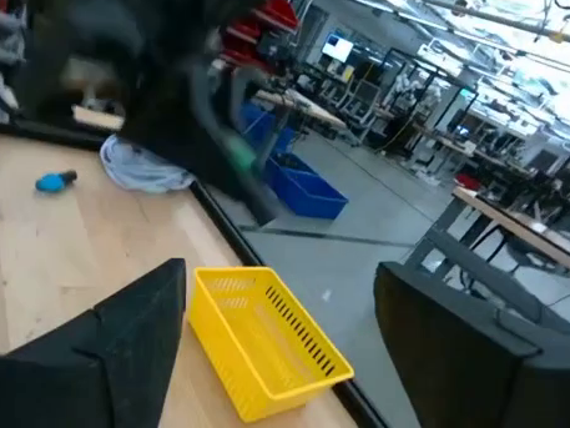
In the gripper's forward direction, the gap from the tips to the basket @ (266, 335) measures 0.275 m.
To point right at the basket @ (266, 335), the image-frame shift for the gripper is down.
